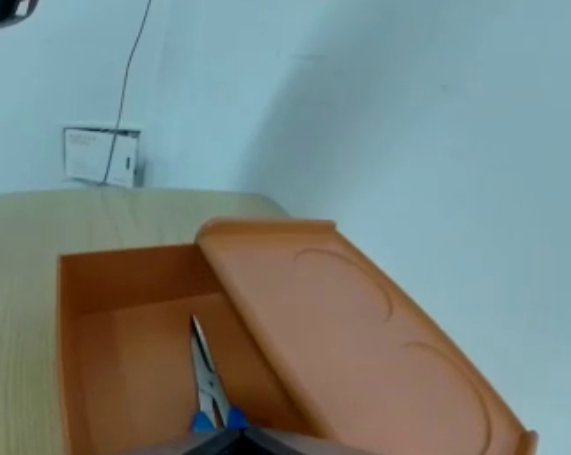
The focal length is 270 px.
1. What is the distance between the camera and the spot at pixel column 382, row 218 (cm)?
33.6
2. The scissors at column 199, row 365 vs the spot at pixel column 192, row 64: is the first one farther from the camera? Return a boolean.
False
3. From this vantage point, how far off is the orange container at column 93, row 385 (cm)?
11.4
4. Checking: how far is the spot at pixel column 133, row 234 from my camera right now (cm)?
26.1
5. Estimate depth: the spot at pixel column 336, row 110. [cm]
39.8
